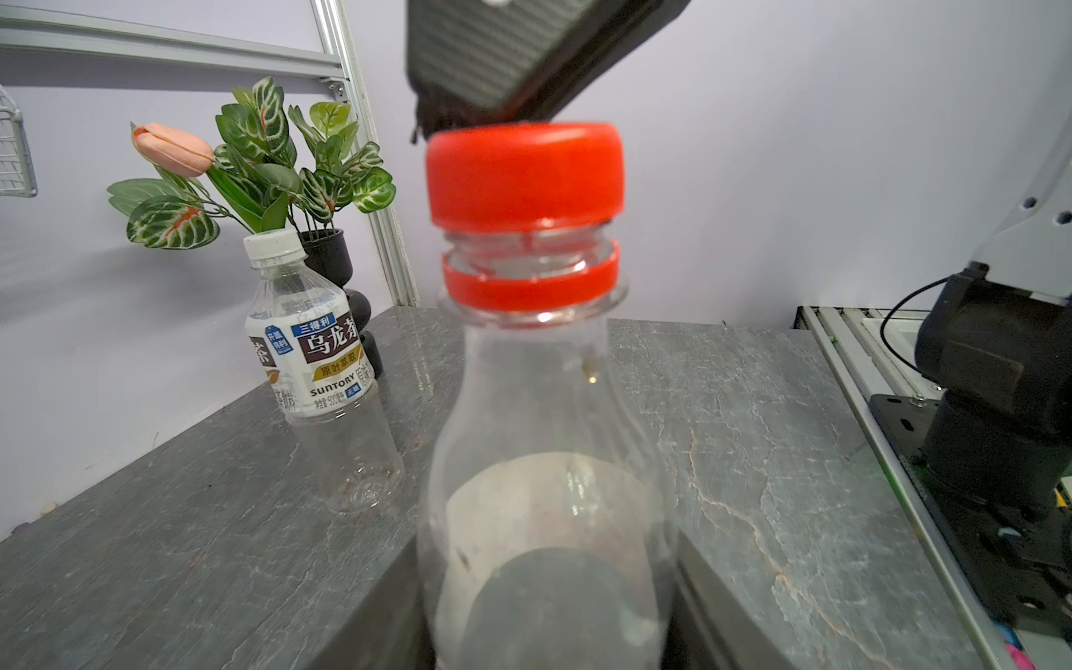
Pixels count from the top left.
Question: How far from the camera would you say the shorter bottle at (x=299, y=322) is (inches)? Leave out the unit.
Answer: 9.5

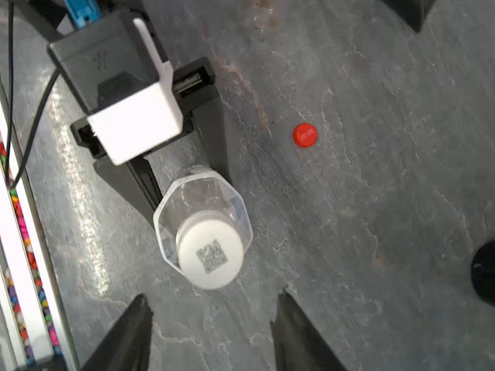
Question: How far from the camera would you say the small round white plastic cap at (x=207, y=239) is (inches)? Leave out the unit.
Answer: 4.5

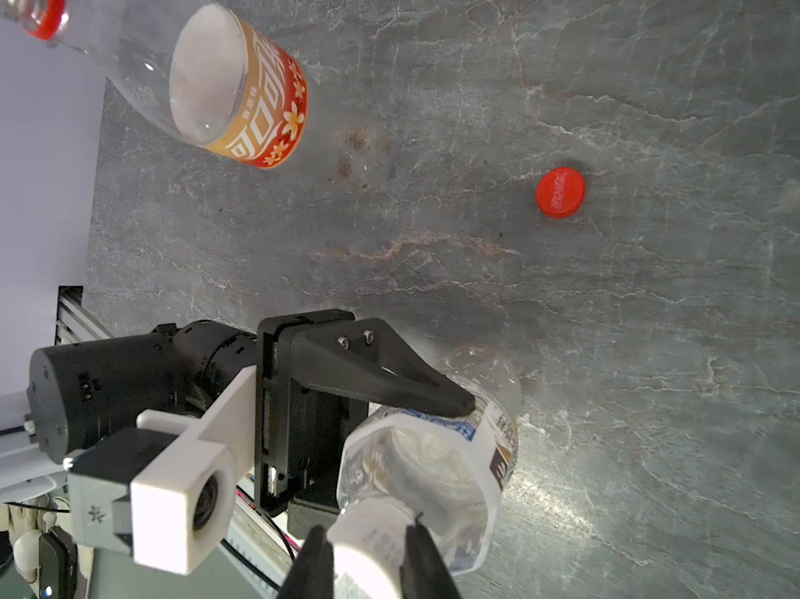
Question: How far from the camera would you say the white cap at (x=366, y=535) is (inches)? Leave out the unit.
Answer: 3.9

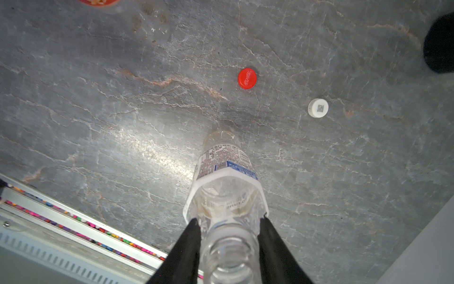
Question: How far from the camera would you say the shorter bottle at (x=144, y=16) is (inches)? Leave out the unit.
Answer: 9.2

